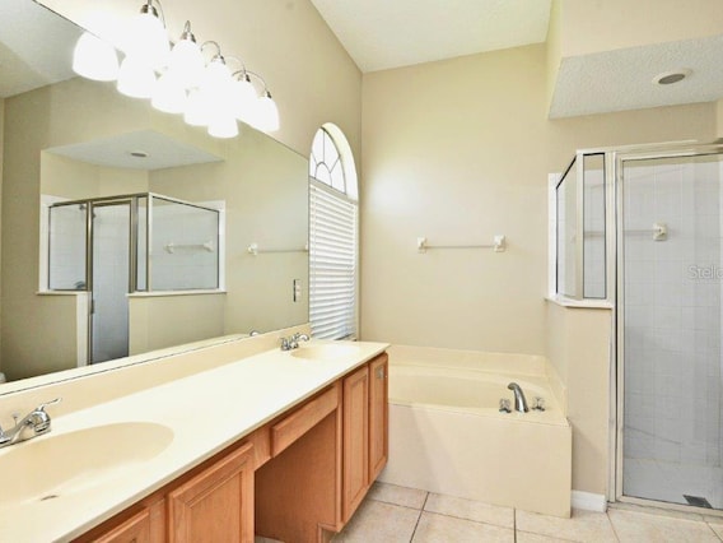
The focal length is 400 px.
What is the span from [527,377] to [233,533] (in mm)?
2376

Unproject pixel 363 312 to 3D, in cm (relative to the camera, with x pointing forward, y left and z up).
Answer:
(344, -1, -36)

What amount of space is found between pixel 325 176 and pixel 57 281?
2.09 m

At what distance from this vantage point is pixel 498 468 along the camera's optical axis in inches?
84.2

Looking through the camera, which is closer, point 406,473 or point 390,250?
point 406,473

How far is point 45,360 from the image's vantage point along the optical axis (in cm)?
109

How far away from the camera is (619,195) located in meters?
2.25

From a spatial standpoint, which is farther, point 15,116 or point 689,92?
point 689,92

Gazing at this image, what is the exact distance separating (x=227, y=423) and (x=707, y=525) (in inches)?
95.0

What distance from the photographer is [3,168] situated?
99cm

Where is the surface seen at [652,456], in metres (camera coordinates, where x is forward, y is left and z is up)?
(2.30, -1.66, -1.06)

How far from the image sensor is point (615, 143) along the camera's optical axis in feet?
9.12

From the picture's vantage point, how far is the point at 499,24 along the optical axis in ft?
9.03

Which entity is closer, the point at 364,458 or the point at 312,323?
the point at 364,458

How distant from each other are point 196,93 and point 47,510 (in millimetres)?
1478

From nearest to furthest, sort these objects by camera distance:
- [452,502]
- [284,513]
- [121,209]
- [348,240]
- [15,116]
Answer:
[15,116] < [121,209] < [284,513] < [452,502] < [348,240]

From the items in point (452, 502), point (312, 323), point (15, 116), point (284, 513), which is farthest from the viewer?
point (312, 323)

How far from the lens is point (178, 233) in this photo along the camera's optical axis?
152cm

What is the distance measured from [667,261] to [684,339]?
0.47m

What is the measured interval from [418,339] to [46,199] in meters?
2.67

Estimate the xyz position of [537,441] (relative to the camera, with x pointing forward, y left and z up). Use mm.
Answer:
(2071, -911, -879)

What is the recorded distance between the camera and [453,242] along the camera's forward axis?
3170 mm

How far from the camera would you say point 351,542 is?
1.80m
